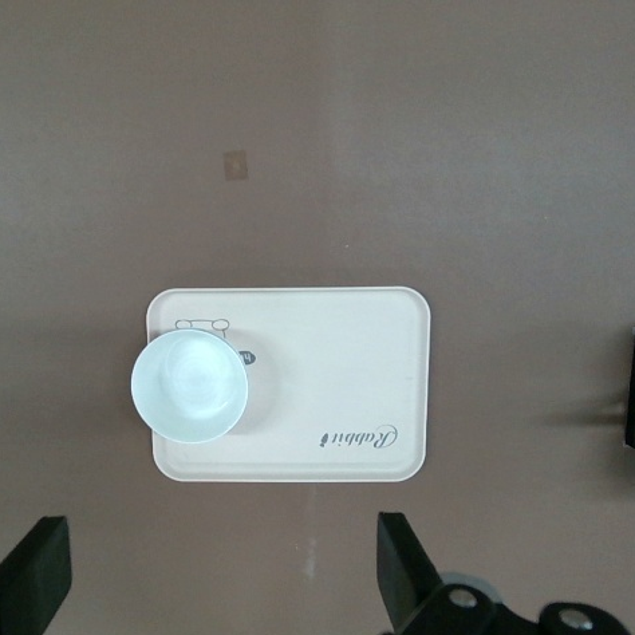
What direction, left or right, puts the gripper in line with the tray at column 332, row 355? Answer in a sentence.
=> To line up with the tray at column 332, row 355, the gripper must shift right.
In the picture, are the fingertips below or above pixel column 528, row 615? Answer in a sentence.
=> In the picture, the fingertips are above pixel column 528, row 615.
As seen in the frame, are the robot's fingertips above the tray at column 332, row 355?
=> No.
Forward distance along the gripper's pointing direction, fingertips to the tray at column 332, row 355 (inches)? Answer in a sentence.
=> Ignoring sideways offset, the tray at column 332, row 355 is ahead of the fingertips along the gripper's axis by 16.1 inches.
